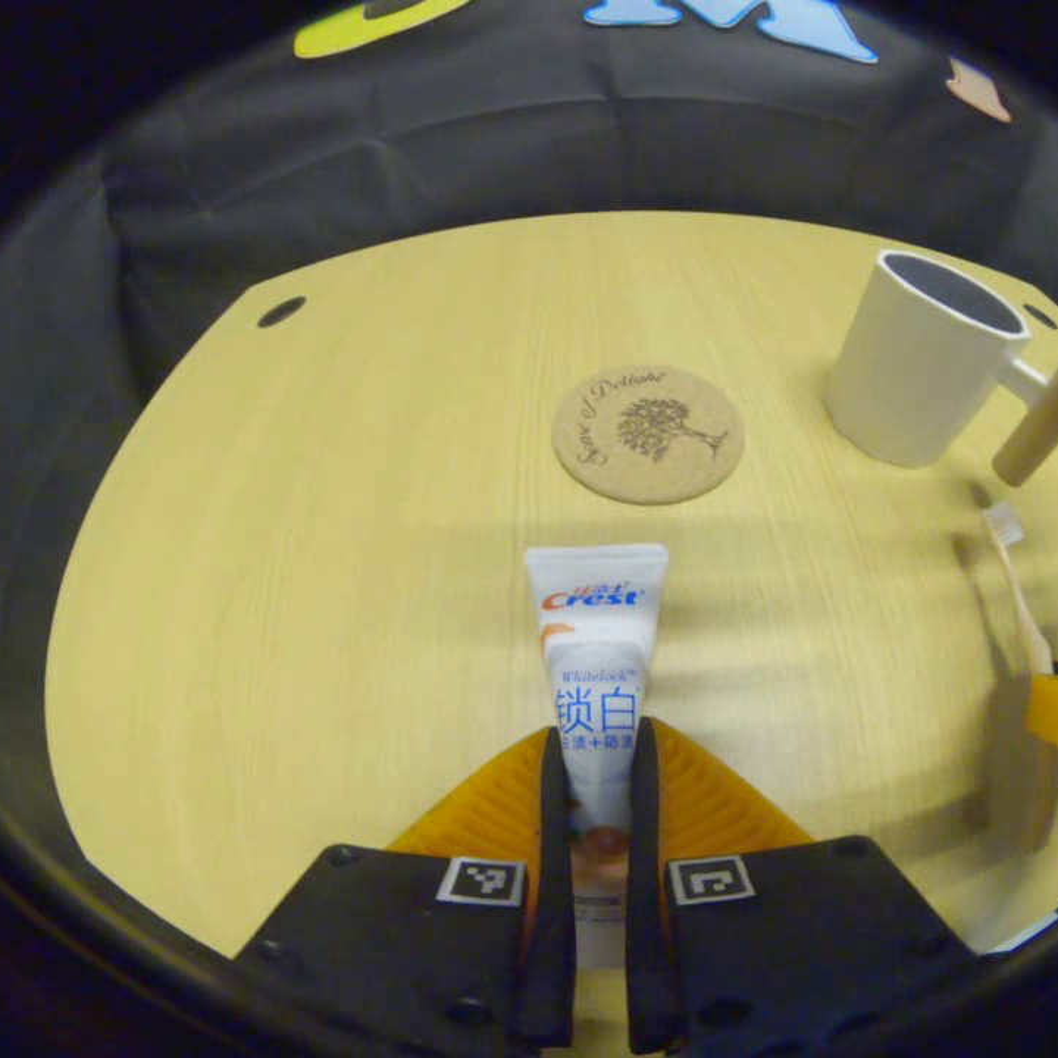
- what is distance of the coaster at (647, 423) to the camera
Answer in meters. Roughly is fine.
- ~0.24 meters
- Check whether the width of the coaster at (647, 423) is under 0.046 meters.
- No
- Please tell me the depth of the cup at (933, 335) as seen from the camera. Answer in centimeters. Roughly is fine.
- ~14 centimeters
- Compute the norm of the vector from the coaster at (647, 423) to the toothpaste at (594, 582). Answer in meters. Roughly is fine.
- ~0.13 meters
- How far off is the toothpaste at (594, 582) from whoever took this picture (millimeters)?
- ~146 millimeters
